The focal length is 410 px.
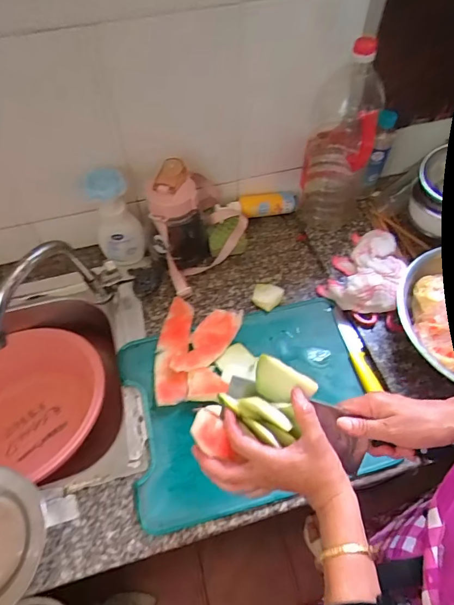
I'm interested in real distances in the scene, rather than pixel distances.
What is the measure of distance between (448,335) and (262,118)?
1.456ft

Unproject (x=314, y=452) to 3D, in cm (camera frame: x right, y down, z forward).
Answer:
(9.1, 15.6, 42.3)

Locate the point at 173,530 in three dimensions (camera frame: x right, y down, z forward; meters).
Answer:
(-0.070, 0.300, 0.535)

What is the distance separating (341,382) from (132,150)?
0.517 meters

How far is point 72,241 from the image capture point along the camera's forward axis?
0.780 metres

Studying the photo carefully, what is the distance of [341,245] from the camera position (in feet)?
2.500

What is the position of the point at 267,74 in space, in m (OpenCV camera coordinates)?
(0.058, -0.328, 0.586)

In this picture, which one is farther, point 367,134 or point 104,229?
point 104,229

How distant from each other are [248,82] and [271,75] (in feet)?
0.114

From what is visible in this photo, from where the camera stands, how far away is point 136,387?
643mm

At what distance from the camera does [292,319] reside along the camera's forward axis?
70.3cm

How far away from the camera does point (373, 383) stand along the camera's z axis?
639 millimetres

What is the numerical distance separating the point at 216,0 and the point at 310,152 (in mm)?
297

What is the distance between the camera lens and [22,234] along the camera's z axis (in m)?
0.726

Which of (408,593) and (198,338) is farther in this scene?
(198,338)

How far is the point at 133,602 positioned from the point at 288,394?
3.034 ft

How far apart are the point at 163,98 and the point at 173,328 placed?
35.4 cm

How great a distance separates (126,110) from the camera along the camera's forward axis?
24.15 inches

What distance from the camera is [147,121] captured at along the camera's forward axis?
25.31 inches

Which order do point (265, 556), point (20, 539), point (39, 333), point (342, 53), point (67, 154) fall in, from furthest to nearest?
1. point (265, 556)
2. point (39, 333)
3. point (67, 154)
4. point (342, 53)
5. point (20, 539)

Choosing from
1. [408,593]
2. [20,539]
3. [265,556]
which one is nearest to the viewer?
[408,593]

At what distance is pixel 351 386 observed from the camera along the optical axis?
2.093 ft

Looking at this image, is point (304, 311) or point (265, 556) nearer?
point (304, 311)
